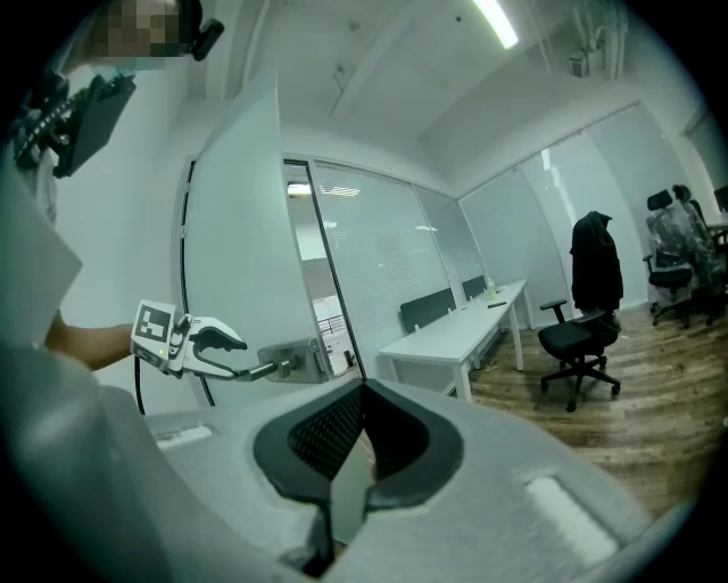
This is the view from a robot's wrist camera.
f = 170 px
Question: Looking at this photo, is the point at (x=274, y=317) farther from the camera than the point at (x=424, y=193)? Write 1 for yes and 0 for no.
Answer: 0

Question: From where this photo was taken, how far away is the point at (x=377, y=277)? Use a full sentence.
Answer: Along the camera's viewing axis, the point at (x=377, y=277) is 126.0 cm out.

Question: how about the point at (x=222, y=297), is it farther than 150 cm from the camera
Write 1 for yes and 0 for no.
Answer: 0

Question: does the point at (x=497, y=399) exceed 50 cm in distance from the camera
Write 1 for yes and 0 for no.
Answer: 1

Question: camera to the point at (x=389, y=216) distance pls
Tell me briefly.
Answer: The scene depth at the point at (x=389, y=216) is 148.6 cm.

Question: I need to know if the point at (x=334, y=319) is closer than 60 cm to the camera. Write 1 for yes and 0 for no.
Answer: 0

